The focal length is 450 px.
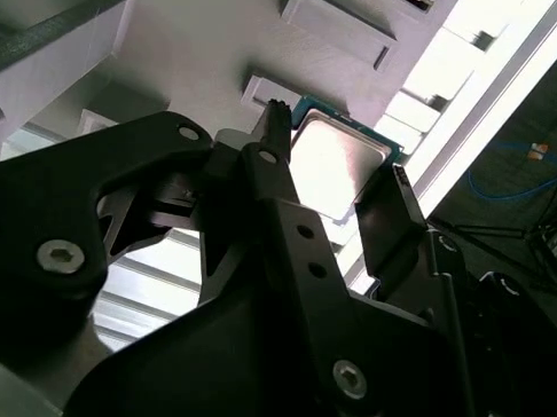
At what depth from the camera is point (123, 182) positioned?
89 mm

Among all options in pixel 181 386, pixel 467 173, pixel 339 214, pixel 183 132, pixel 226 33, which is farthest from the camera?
pixel 467 173

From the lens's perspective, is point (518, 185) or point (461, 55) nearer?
point (461, 55)

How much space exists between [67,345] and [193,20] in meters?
0.195

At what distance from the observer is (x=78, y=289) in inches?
2.57

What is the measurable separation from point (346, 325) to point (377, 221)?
0.074 meters

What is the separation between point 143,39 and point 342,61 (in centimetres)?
10.3

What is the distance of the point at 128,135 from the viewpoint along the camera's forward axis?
0.100 m

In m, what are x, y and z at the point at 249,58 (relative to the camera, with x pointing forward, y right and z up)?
(0.234, -0.015, 0.078)

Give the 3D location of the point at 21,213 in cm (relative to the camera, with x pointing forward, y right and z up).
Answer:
(7.1, -3.9, -0.1)

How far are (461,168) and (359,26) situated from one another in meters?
0.115

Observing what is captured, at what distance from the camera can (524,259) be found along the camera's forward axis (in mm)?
1342

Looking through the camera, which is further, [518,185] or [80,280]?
[518,185]

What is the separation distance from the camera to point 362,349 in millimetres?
70

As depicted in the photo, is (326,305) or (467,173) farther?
(467,173)

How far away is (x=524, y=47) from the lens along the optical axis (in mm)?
232

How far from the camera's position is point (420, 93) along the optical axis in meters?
0.249

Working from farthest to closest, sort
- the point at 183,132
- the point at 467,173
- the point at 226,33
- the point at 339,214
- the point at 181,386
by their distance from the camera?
the point at 467,173
the point at 226,33
the point at 339,214
the point at 183,132
the point at 181,386

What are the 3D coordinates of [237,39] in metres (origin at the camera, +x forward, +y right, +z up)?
(0.229, -0.021, 0.087)

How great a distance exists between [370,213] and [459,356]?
7.4cm

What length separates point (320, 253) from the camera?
0.279ft

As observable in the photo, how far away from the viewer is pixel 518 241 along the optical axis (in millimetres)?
1324

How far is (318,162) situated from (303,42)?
109 millimetres
